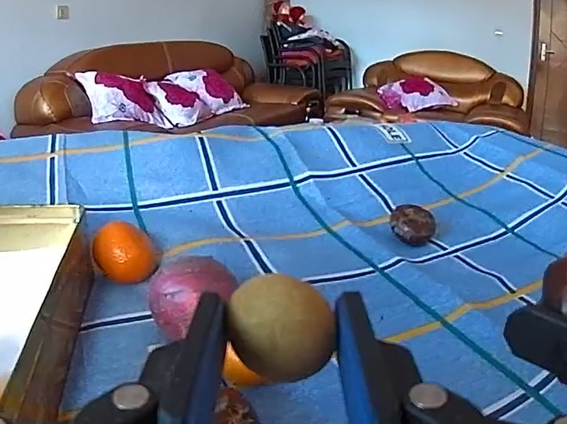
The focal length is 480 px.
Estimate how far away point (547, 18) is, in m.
3.551
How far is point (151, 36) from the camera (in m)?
3.356
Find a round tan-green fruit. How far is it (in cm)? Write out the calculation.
Pixel: (283, 327)
Endpoints: (227, 327), (334, 327)
Apparent size = 334 - 227 = 107 px
Actual size ~ 2.6 cm
Depth = focal length * actual size / apparent size = 480 * 2.6 / 107 = 11.7 cm
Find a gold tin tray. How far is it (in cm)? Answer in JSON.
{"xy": [32, 408], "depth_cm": 16.3}
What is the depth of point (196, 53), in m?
3.433
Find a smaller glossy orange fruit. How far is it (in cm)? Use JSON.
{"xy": [127, 257], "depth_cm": 31.3}
